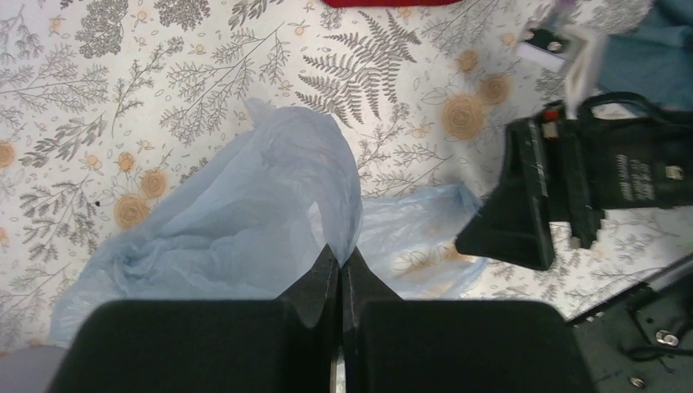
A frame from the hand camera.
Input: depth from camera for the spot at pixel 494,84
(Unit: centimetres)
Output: I'd say 34.9 centimetres.
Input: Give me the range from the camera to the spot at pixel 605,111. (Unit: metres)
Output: The camera is 0.316 metres from the spot at pixel 605,111.
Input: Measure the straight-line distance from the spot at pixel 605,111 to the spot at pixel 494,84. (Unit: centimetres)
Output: Just about 10.0 centimetres.
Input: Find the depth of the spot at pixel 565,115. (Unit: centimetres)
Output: Around 21.8 centimetres.
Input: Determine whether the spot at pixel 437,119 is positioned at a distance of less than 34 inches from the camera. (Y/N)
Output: Y
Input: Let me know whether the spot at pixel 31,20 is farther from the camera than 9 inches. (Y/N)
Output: Y
